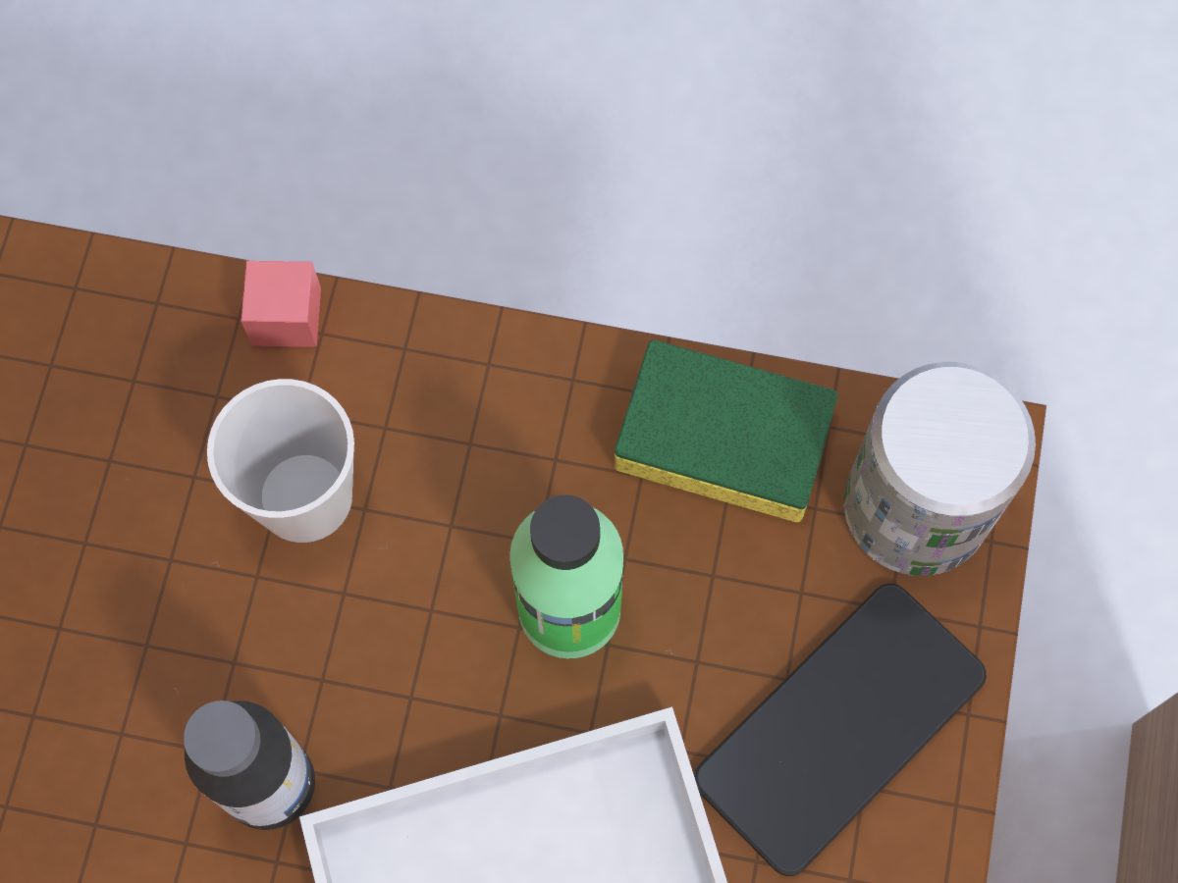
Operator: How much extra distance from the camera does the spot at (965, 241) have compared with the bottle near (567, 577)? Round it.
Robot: 94 cm
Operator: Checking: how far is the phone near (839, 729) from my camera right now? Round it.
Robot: 90 cm
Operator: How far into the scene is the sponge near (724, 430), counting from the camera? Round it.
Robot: 93 cm
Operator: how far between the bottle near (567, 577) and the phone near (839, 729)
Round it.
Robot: 18 cm
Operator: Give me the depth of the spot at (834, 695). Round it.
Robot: 90 cm
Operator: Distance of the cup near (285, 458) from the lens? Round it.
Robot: 95 cm
